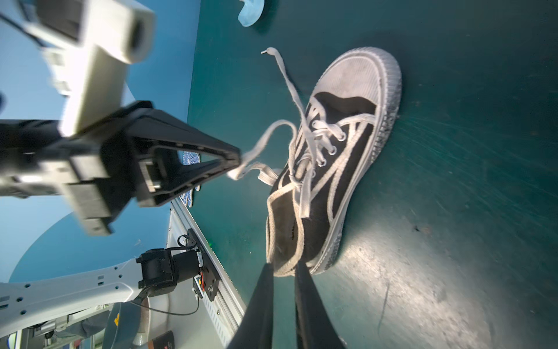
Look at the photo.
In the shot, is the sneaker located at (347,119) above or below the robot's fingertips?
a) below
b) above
b

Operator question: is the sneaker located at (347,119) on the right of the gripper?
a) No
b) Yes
b

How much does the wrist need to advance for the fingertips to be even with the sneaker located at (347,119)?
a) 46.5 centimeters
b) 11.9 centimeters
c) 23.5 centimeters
b

